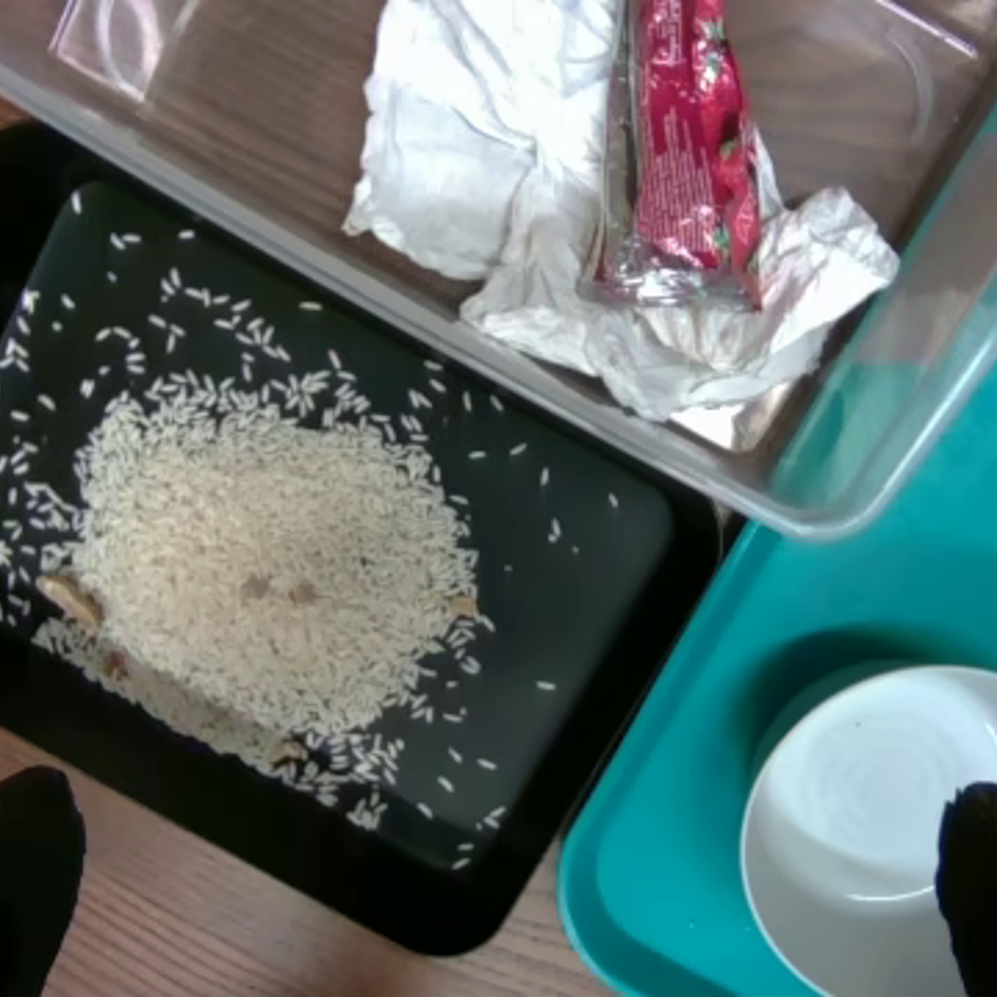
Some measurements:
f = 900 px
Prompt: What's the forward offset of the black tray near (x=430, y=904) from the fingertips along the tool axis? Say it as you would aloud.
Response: sixteen centimetres

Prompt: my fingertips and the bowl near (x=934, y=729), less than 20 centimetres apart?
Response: no

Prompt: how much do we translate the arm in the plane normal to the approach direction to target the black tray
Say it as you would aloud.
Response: left: three centimetres, down: twenty centimetres

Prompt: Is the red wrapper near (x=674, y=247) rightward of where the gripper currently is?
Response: yes

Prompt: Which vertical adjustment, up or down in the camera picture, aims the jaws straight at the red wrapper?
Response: up

